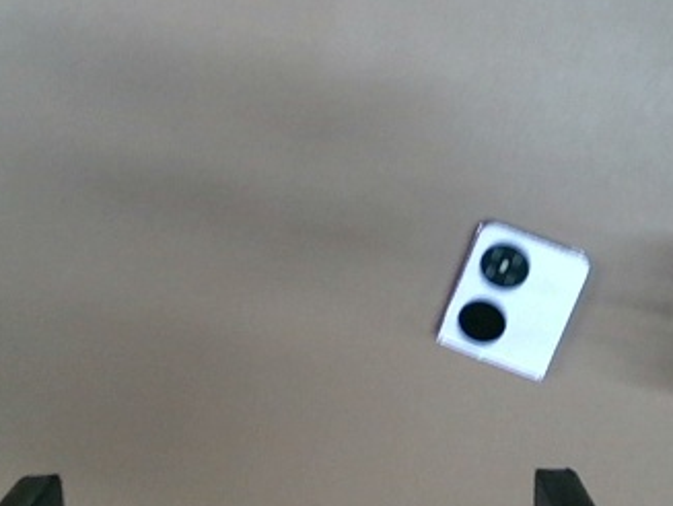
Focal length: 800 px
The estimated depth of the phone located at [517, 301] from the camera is 52 cm.
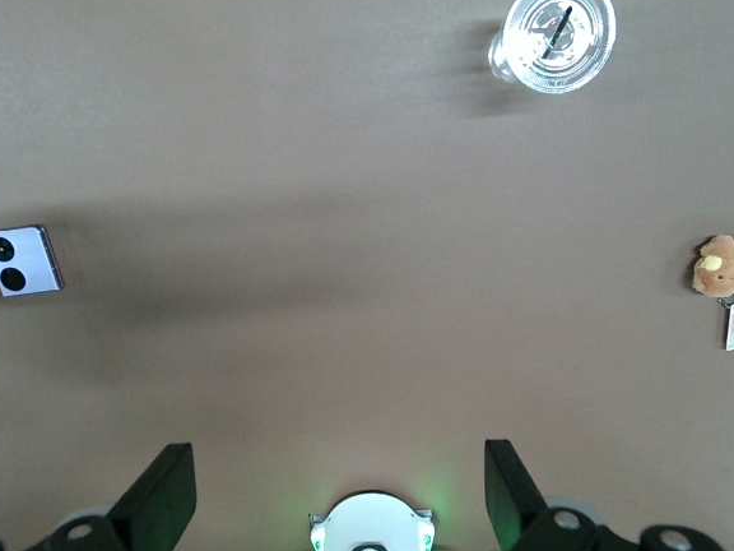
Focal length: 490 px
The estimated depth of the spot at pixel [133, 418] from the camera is 70 cm.
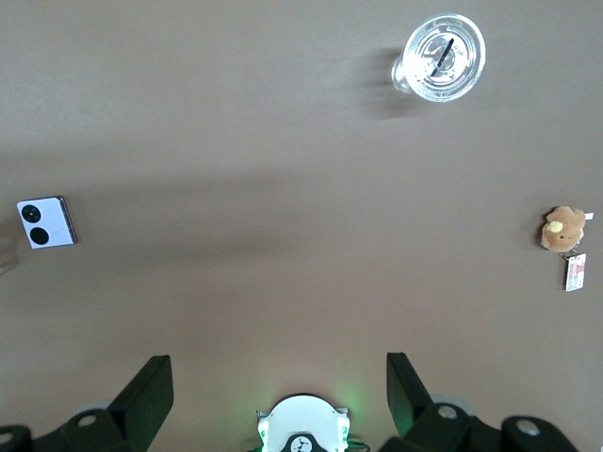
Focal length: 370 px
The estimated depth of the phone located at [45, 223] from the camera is 61 cm.
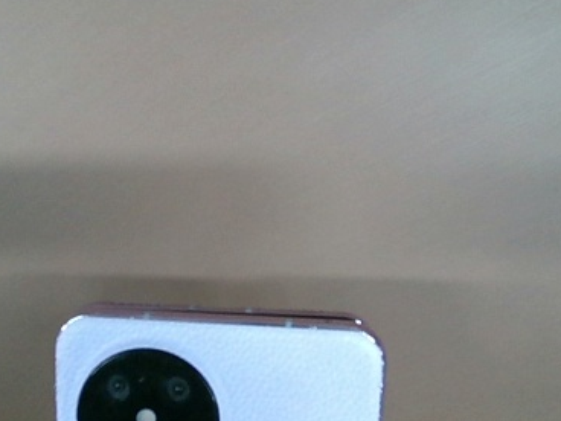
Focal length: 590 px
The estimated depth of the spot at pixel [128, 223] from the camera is 20 cm.
